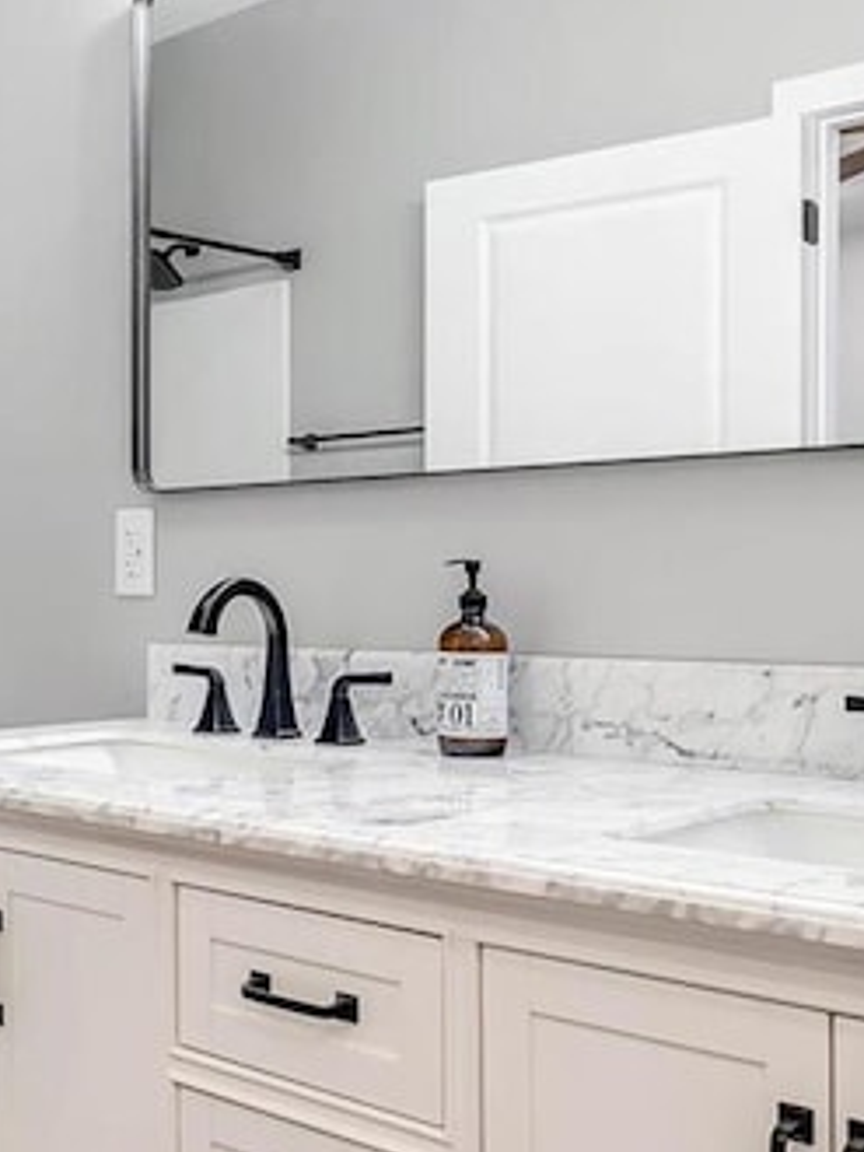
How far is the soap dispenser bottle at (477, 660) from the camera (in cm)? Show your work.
Edge pixels: (473, 559), (472, 759)
Real span ≈ 21.3 cm
Apparent span = √((473 − 472)² + (759 − 559)²) = 200 px
Focal length ≈ 1580 px
Depth = focal length × real span / apparent span = 1580 × 21.3 / 200 = 168.3 cm
